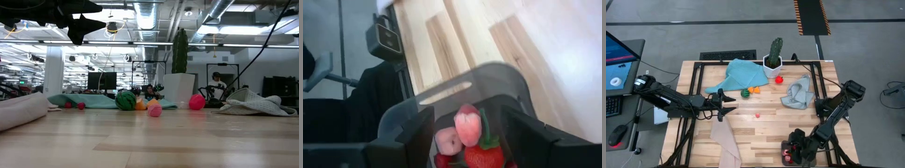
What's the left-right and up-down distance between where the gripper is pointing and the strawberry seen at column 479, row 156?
15 mm to the right, 60 mm down.
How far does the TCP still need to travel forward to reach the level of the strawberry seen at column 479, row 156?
Roughly 15 mm.
